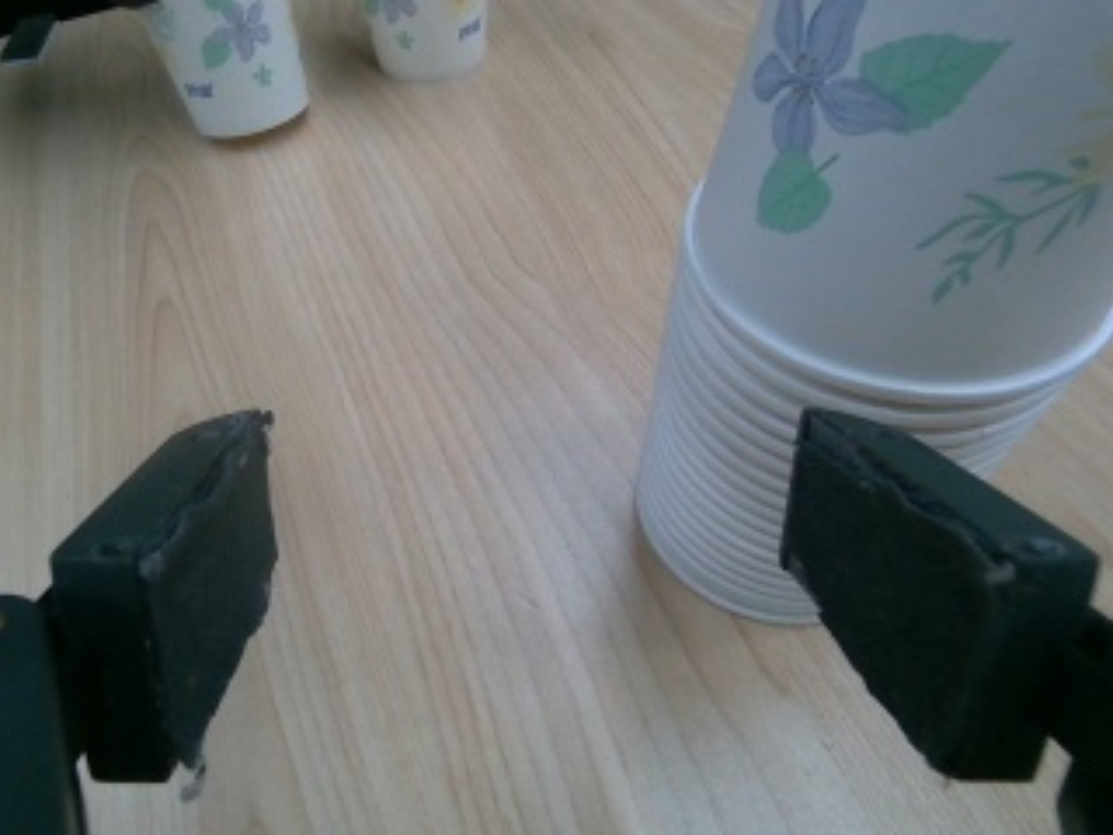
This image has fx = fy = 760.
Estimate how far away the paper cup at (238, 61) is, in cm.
31.2
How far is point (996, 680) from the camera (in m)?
0.067
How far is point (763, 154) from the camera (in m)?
0.111
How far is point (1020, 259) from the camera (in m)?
0.099
